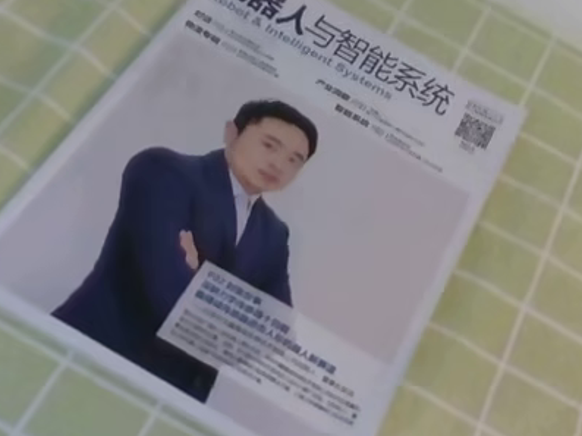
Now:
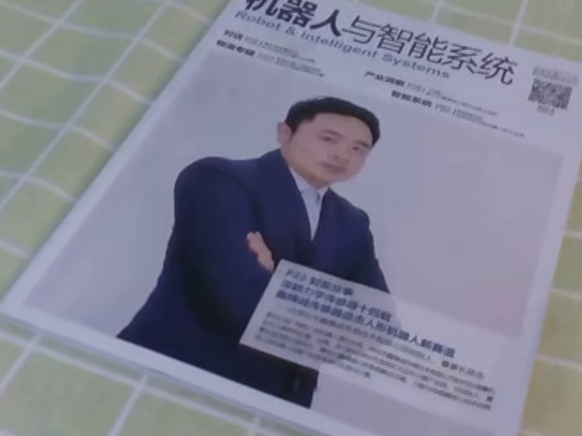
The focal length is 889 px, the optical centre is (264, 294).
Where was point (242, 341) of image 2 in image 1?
[159, 334]
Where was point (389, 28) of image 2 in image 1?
[348, 34]
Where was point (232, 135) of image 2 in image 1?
[184, 127]
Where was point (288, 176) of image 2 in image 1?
[226, 179]
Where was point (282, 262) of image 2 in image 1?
[206, 263]
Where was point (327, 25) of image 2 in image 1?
[292, 21]
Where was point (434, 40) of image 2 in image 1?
[386, 55]
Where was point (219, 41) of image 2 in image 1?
[188, 22]
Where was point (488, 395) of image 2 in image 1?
[354, 412]
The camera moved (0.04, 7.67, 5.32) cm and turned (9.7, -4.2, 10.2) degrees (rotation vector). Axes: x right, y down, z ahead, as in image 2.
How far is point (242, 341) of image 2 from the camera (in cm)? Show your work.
In image 1: (159, 334)
Lens distortion: small
Corrected for the turn = (159, 334) rotated by (-9.7, 4.2, -10.2) degrees = (245, 499)
Shift in y = 499 - 341 = 158 px
Pixels from centre = 499 - 294 = 205 px
Depth = (focal length * move down - pixels from centre * move ahead) / shift = (889 * 7.67 - 205 * 5.32) / 158 = (6818.63 - 1090.6) / 158 = 5728.03 / 158 = 36.3 cm
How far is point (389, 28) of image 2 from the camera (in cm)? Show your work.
In image 1: (348, 34)
Lens distortion: small
Corrected for the turn = (348, 34) rotated by (-9.7, 4.2, -10.2) degrees = (377, 173)
Shift in y = 173 - 28 = 145 px
Pixels from centre = 173 - 294 = -121 px
Depth = (focal length * move down - pixels from centre * move ahead) / shift = (889 * 7.67 - (-121) * 5.32) / 145 = (6818.63 - (-643.72)) / 145 = 7462.35 / 145 = 51.5 cm
